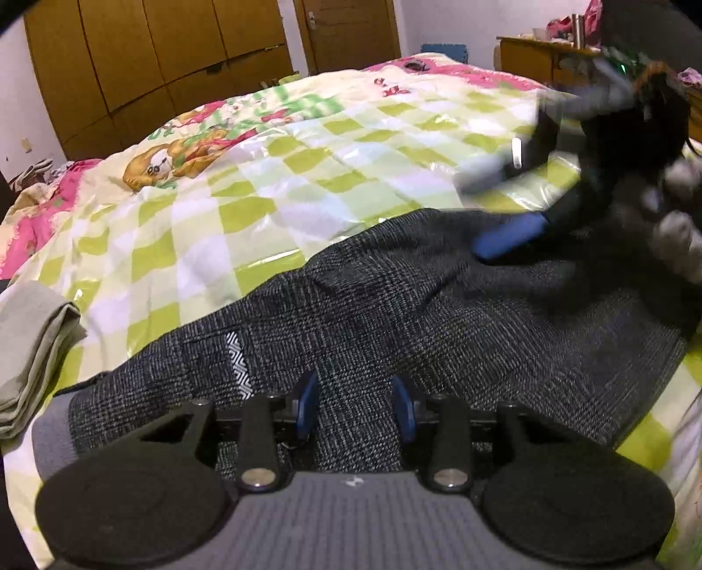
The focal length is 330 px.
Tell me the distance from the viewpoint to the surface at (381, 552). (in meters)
In camera coordinates, the surface at (381, 552) has a depth of 0.042 meters.
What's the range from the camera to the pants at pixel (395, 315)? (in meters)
Seen from the camera, the pants at pixel (395, 315) lies at a depth of 0.168 meters.
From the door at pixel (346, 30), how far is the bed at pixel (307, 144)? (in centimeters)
The bed at pixel (307, 144) lies at a distance from the door at pixel (346, 30) of about 265.3 centimeters.
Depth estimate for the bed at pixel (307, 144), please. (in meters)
The range from the camera to the bed at pixel (307, 144) is 0.459 meters.
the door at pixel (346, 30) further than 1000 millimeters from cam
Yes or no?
yes
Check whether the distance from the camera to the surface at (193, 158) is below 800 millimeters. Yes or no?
yes
